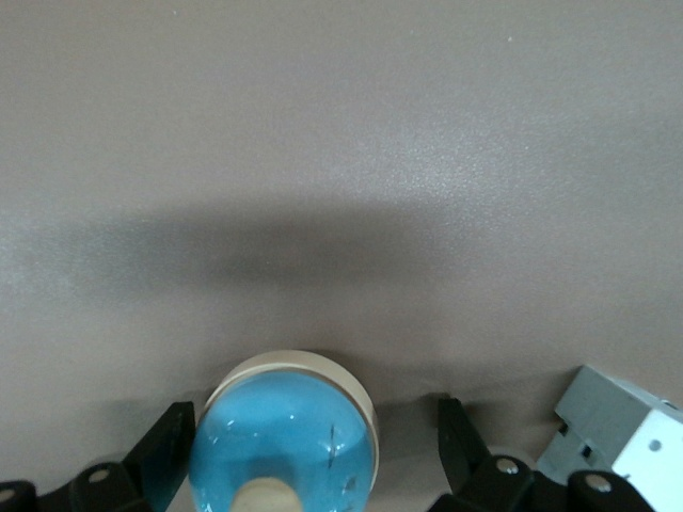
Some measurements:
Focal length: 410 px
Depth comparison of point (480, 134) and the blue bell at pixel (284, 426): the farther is point (480, 134).
